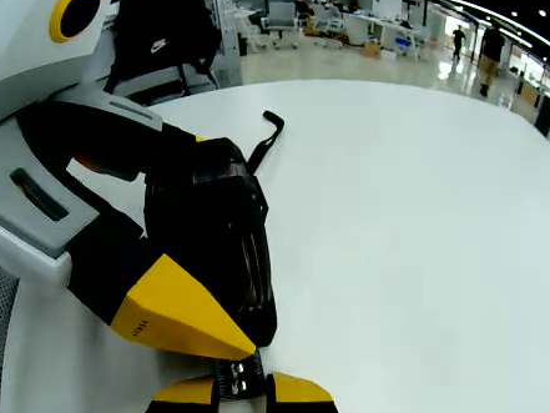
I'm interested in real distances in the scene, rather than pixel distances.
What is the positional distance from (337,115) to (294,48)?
3.809m

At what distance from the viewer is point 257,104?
1.181 ft

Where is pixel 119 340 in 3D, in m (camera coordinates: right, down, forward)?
(-0.097, 0.082, 0.129)

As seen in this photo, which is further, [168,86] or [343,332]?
[168,86]

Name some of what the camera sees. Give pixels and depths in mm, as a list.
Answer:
- blade [240,377]: 97 mm
- black case [210,225]: 82 mm

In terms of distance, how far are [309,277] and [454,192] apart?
0.179m

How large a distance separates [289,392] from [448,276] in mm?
146

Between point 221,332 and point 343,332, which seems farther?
point 343,332

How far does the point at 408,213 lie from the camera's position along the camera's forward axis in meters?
0.198

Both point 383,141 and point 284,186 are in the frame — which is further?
point 383,141

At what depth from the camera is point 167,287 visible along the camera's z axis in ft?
0.242

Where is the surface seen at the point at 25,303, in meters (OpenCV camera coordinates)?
(-0.213, 0.075, 0.139)

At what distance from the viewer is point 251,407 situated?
0.351 feet

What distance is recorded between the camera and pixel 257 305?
0.103m

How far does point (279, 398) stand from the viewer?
7.6cm

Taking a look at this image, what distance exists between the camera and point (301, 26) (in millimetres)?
3732

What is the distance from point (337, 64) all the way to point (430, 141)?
3143 millimetres

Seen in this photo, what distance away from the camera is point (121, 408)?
98 millimetres
